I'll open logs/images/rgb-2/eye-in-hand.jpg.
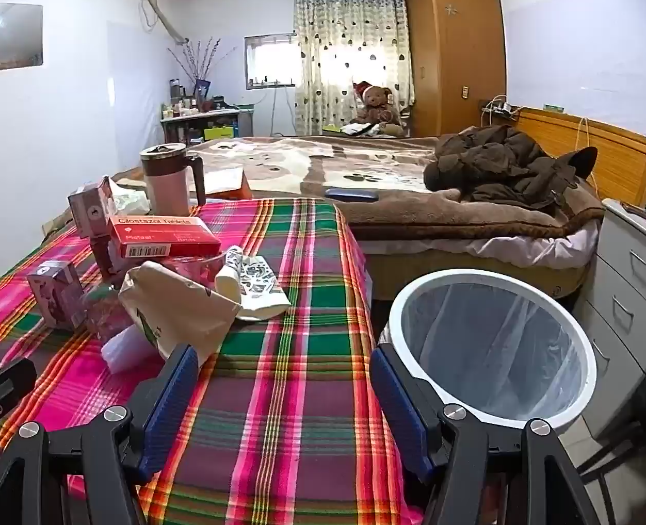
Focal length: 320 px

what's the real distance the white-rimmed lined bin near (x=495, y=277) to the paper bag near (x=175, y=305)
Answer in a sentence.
It comes to 0.365 meters.
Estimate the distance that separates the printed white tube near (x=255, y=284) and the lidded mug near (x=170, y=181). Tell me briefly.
Roughly 0.306 meters in a straight line.
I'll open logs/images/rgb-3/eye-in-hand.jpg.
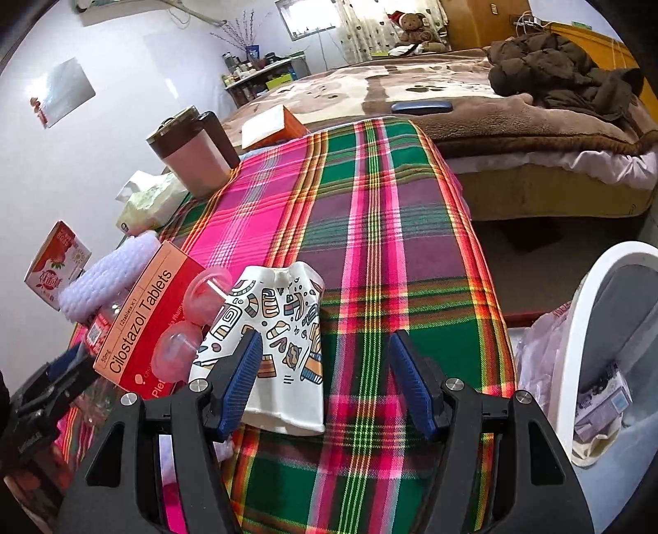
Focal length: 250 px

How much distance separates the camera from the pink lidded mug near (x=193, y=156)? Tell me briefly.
About 0.289 meters.
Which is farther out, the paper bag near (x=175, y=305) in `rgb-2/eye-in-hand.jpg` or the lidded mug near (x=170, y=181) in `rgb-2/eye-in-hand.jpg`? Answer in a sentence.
The farther one is the lidded mug.
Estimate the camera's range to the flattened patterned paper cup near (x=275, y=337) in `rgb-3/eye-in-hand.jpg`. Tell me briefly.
About 0.125 meters from the camera.
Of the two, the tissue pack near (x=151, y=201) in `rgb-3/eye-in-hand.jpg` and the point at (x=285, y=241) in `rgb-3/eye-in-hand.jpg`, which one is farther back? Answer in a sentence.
The tissue pack near (x=151, y=201) in `rgb-3/eye-in-hand.jpg` is deeper.
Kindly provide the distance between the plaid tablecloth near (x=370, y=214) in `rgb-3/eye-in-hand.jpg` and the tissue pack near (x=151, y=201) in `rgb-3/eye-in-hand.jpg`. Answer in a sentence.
That's roughly 0.331 meters.
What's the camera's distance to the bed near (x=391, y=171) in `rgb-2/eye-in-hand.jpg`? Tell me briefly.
Somewhere near 1.219 meters.
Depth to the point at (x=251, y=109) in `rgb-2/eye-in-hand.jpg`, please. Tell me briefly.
2.552 meters.
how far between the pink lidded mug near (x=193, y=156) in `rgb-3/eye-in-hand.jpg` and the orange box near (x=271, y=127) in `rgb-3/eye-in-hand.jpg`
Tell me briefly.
~0.142 meters
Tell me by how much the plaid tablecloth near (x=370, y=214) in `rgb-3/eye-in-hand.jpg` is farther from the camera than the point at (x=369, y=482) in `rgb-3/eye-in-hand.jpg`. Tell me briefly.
Around 0.104 meters deeper.
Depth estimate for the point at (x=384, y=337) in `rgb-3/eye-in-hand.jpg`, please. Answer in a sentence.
It's roughly 0.126 meters from the lens.
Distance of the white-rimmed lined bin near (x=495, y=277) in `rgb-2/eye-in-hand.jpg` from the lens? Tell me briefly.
Roughly 0.367 meters from the viewpoint.
